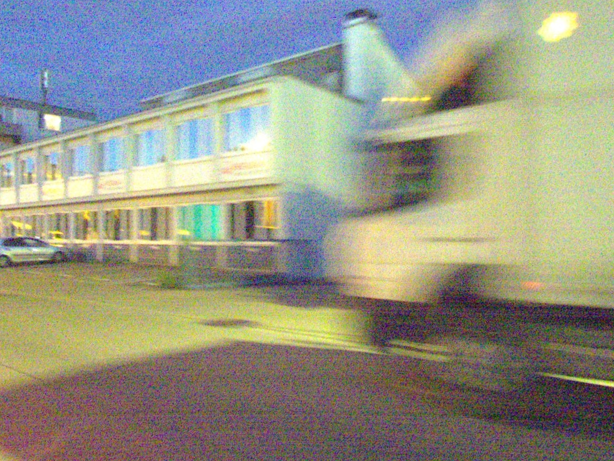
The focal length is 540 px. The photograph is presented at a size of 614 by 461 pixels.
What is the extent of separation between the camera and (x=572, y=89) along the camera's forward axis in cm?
641

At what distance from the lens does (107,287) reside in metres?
18.2

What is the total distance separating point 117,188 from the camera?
2494cm

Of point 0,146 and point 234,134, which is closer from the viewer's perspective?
point 234,134

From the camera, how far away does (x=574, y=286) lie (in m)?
4.17

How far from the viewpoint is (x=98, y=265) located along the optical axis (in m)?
26.3

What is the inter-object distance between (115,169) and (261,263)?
12.1 meters

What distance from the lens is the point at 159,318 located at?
11.6 meters

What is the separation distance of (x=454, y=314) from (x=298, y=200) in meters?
14.4

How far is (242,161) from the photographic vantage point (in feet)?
65.1

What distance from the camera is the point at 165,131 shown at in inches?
880

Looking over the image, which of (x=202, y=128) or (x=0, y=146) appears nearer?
(x=202, y=128)

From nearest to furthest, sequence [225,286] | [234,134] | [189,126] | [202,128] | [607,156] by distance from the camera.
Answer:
[607,156], [225,286], [234,134], [189,126], [202,128]

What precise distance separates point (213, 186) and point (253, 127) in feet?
11.2

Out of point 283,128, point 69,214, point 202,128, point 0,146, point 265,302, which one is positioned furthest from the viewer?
point 0,146

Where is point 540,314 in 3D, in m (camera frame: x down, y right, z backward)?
(0.74, 2.10, -5.13)

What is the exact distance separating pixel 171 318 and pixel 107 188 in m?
15.9

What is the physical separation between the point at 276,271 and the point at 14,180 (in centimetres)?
2199

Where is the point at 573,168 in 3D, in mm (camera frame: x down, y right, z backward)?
(-691, 2996, -6414)

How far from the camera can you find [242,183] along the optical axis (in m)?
19.9

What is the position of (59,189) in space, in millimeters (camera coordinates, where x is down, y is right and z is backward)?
(-2161, -13669, -28375)

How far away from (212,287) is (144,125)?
1018 centimetres

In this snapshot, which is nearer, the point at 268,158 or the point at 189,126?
the point at 268,158
